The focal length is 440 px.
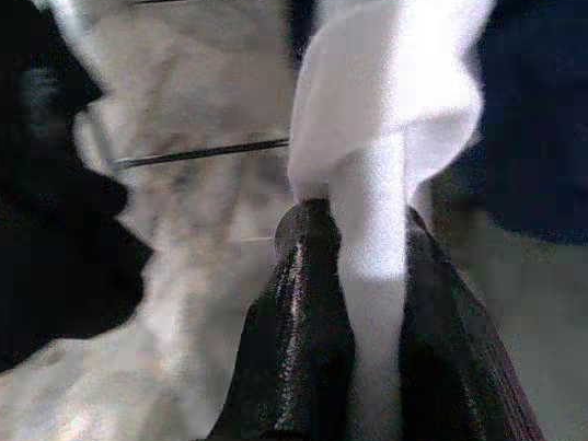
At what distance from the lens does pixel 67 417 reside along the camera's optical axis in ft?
2.377

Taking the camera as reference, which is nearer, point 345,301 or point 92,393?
point 345,301

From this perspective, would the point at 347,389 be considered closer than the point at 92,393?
Yes

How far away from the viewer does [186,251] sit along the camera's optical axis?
2.825 feet

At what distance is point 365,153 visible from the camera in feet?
0.203

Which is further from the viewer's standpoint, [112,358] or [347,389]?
[112,358]

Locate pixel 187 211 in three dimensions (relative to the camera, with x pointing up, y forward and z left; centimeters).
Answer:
(1.8, 90.5, 21.3)

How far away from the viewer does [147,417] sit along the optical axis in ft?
2.358

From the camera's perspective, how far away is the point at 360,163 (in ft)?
0.204

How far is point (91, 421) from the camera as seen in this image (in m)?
0.718

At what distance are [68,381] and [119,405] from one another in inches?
4.02

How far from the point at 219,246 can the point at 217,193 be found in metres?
0.125

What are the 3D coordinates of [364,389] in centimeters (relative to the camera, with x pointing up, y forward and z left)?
(-2.2, 5.8, -0.9)

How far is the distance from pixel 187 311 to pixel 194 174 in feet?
0.985

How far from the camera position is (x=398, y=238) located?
0.061 m

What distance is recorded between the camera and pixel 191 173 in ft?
3.137

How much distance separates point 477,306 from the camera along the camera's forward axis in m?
0.063

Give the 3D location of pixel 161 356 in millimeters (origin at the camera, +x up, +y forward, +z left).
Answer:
(-230, 770, 224)

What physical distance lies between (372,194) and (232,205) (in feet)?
2.815

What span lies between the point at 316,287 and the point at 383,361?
1.3cm
